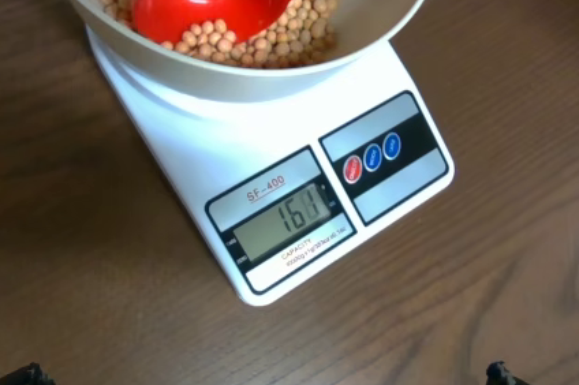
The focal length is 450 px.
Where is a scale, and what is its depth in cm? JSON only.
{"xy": [298, 171], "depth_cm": 23.8}
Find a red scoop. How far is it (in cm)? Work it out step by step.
Position in the image: (249, 18)
Opposite edges: (133, 19), (276, 19)
Span in the image = 276 - 133 = 143 px
True span ~ 6.7 cm
Depth = focal length * true span / span in the image = 450 * 6.7 / 143 = 21.1 cm
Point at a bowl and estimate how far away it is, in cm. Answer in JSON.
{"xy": [370, 17], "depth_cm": 18.8}
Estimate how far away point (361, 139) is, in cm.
25.1
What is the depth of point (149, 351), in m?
0.22
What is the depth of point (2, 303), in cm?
20.5
